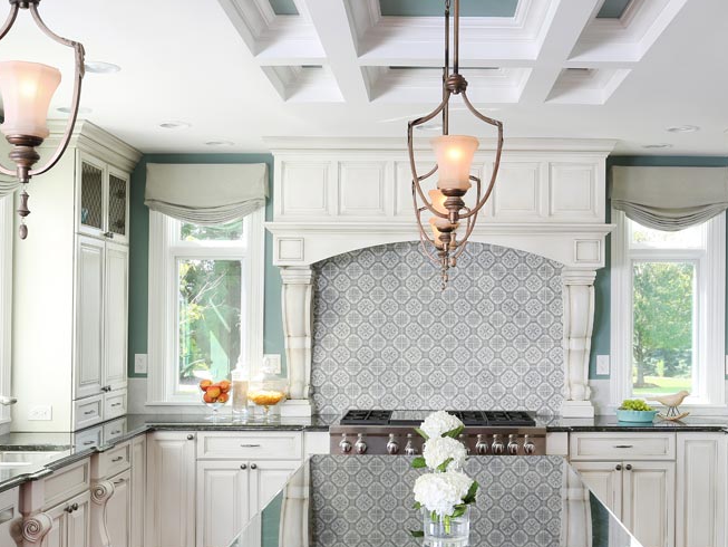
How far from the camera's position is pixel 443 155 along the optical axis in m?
2.39

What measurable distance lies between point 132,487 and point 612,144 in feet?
11.1

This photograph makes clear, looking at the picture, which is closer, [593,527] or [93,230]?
[593,527]

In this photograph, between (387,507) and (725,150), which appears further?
(725,150)

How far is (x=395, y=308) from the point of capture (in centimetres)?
578

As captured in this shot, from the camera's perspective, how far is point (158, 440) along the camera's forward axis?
5.36 m

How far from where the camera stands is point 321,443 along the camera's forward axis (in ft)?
17.3

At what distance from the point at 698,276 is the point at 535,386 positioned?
131 centimetres

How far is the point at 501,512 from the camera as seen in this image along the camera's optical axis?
2.84 meters

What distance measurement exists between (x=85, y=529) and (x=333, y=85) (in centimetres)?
250

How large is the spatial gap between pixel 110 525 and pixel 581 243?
3.05 meters

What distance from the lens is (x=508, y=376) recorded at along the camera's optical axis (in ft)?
18.7

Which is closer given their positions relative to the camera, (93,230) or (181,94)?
(181,94)

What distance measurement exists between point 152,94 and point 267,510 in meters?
2.19

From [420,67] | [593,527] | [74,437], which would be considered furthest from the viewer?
[74,437]

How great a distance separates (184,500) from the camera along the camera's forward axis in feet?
17.6

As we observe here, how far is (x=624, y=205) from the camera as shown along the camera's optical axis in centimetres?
565

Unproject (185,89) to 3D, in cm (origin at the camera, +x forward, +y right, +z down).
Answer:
(420, -81, -84)

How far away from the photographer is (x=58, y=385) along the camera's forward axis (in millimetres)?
4966

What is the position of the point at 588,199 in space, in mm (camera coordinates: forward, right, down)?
(5324, 1342, -444)

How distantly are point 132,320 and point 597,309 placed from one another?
2.99m

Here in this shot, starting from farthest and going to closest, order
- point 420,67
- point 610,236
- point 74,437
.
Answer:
point 610,236 → point 74,437 → point 420,67

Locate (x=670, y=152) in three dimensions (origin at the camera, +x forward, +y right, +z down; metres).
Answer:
(5.63, 1.96, -0.77)
